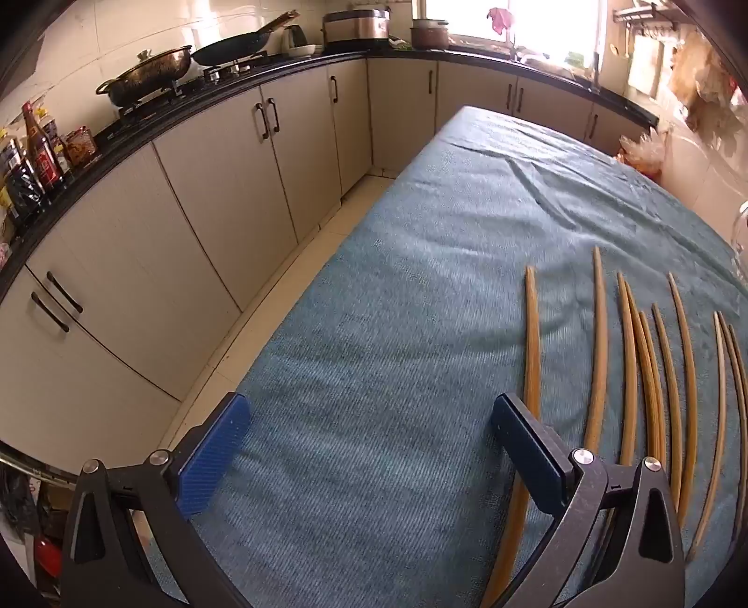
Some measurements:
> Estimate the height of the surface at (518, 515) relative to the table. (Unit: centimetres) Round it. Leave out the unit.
0
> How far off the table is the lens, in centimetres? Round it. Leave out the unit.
11
